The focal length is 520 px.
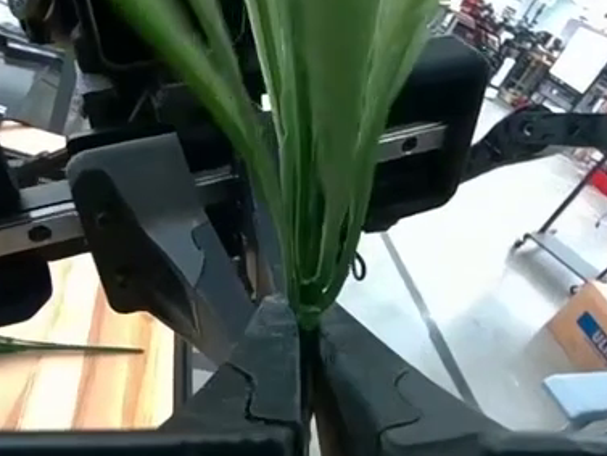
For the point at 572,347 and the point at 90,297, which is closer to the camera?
the point at 90,297

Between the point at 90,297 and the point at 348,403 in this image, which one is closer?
the point at 348,403

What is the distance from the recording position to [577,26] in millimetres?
4888

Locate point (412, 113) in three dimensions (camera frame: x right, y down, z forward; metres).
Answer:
(0.036, -0.037, 0.175)

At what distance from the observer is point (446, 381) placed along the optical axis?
227.7cm

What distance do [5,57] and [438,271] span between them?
2558mm

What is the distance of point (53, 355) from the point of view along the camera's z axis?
49.8 cm

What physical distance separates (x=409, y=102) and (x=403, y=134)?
0.43 inches

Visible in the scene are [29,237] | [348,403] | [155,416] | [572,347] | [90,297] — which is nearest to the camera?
[348,403]

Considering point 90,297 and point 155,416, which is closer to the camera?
point 155,416

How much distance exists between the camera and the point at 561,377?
1.079 m

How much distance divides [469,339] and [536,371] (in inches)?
15.18

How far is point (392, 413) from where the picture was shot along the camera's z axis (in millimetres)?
63

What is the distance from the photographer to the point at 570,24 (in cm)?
489.9

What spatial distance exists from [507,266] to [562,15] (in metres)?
2.713

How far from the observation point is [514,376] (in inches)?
100.62

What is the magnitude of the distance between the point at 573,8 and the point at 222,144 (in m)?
5.656

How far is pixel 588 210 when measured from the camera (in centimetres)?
468.3

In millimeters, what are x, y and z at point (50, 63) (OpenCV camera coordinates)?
(-1198, -779, 2382)

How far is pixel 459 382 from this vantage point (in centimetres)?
231.1

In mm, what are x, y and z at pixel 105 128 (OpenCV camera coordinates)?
(-61, -31, 156)

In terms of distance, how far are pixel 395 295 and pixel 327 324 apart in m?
2.645

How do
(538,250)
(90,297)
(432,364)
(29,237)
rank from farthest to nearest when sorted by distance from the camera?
(538,250), (432,364), (90,297), (29,237)
